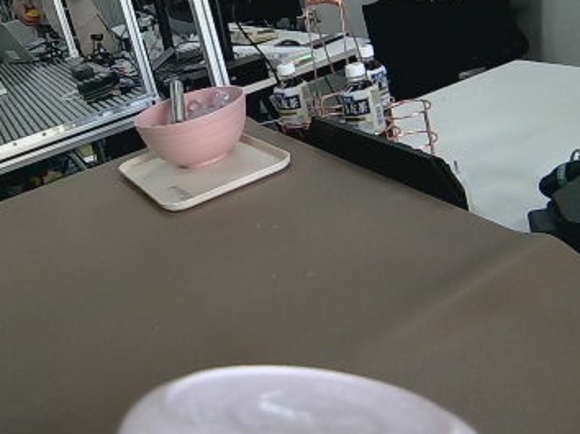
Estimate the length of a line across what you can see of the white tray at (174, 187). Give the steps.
Actual span ≈ 26.5 cm
Edges: (136, 186), (289, 158)
Span in the image = √((289 − 136)² + (186 − 158)²) = 156 px
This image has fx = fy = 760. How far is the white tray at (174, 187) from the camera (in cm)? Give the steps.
Distance from the camera = focal length × actual span / span in the image = 760 × 26.5 / 156 = 129.1 cm
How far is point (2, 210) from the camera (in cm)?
136.1
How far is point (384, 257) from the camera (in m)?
0.82
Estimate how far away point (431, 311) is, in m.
0.71
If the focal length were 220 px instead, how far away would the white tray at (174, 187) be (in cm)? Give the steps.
Distance from the camera = focal length × actual span / span in the image = 220 × 26.5 / 156 = 37.4 cm
